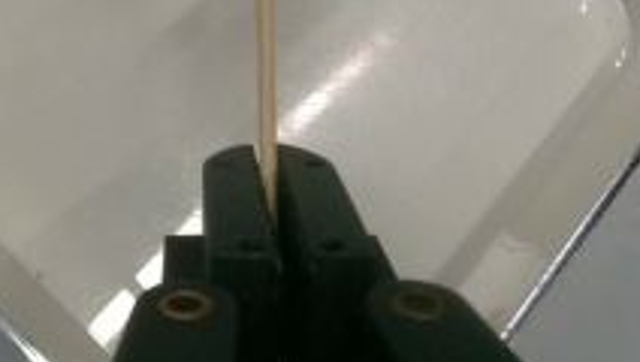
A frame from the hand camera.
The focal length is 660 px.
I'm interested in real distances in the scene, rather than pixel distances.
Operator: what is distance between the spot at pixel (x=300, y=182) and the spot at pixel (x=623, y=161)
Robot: roughly 2.4 inches
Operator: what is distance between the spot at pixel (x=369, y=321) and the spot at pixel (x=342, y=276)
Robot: roughly 0.3 inches
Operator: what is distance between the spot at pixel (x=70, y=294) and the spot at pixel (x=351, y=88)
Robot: roughly 2.7 inches
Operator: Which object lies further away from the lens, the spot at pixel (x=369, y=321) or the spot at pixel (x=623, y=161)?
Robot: the spot at pixel (x=623, y=161)
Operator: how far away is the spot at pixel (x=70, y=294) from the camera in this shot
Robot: roughly 4.4 inches
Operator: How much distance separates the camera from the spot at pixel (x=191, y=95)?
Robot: roughly 5.1 inches
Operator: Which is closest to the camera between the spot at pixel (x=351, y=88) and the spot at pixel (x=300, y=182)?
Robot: the spot at pixel (x=300, y=182)
